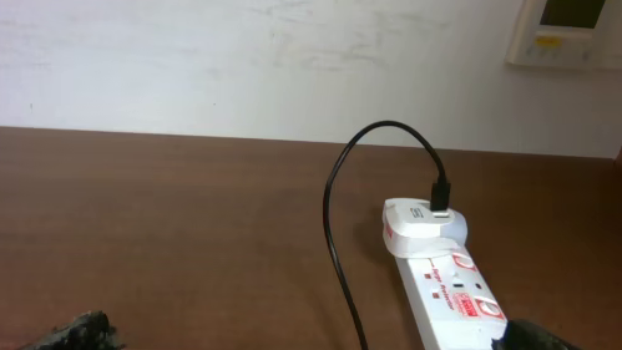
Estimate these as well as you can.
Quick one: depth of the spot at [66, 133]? 0.594 meters.
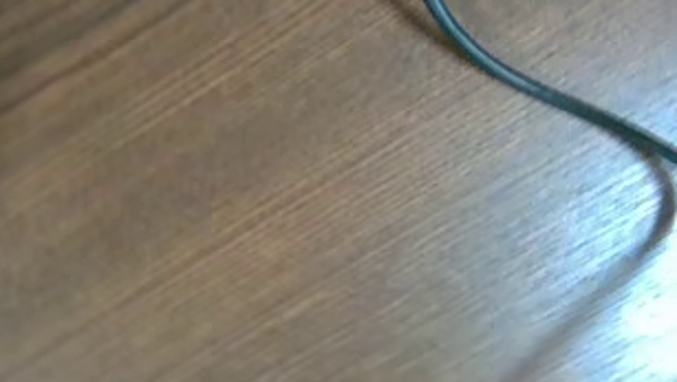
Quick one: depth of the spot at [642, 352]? 0.256 meters.
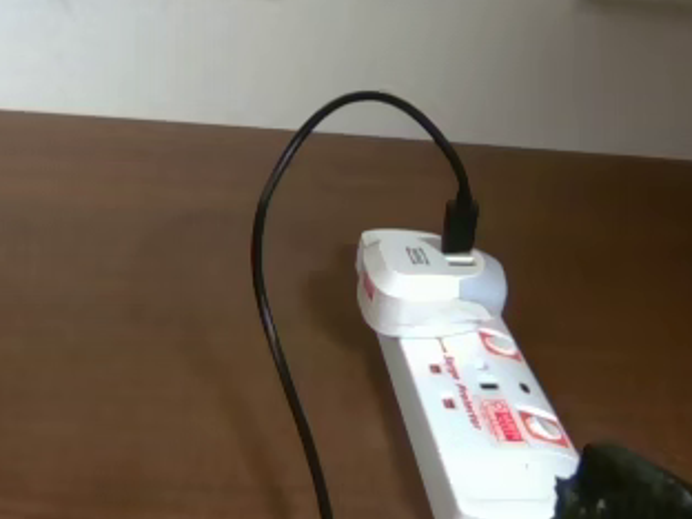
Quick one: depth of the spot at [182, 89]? 0.596 meters.
